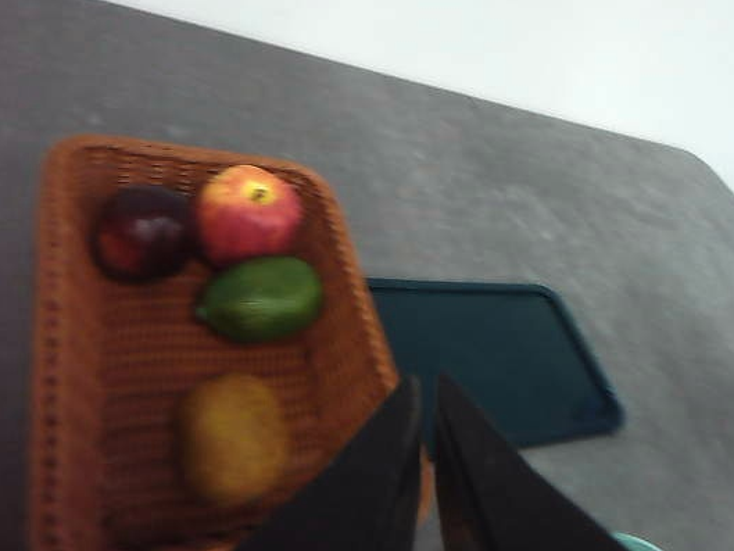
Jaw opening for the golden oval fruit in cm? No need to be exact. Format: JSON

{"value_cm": 6}

